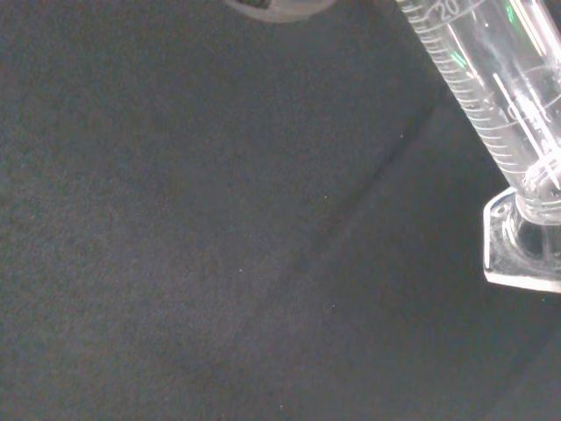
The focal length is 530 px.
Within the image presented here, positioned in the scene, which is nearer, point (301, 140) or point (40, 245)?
point (40, 245)

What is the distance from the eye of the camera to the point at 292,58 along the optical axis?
289 millimetres

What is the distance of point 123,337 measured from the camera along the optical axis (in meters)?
0.30

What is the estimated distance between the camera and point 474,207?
1.199 feet

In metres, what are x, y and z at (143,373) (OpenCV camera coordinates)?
(-0.081, 0.094, 0.314)

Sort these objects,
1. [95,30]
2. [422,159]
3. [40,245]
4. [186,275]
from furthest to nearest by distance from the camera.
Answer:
1. [422,159]
2. [186,275]
3. [40,245]
4. [95,30]

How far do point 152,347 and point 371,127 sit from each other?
18.2 cm

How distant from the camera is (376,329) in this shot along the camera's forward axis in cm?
36.8

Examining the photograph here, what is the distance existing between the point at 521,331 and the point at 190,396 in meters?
0.26

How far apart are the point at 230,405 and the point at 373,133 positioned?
193 mm

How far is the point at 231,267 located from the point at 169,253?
0.125 feet

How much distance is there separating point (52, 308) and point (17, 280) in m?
0.02

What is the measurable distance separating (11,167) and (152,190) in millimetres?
66

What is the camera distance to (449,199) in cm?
35.6

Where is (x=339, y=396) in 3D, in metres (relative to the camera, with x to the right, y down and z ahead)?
(0.039, 0.128, 0.374)

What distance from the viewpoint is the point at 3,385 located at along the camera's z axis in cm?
28.6

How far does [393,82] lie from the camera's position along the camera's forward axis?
1.032 feet

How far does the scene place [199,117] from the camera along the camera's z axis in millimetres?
281

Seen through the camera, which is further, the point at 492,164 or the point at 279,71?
the point at 492,164

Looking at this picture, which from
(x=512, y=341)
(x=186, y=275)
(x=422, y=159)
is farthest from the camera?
(x=512, y=341)

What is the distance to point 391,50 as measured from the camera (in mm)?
308

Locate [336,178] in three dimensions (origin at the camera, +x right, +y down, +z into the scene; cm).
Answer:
(3.2, -2.0, 32.1)

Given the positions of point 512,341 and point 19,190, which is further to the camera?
point 512,341
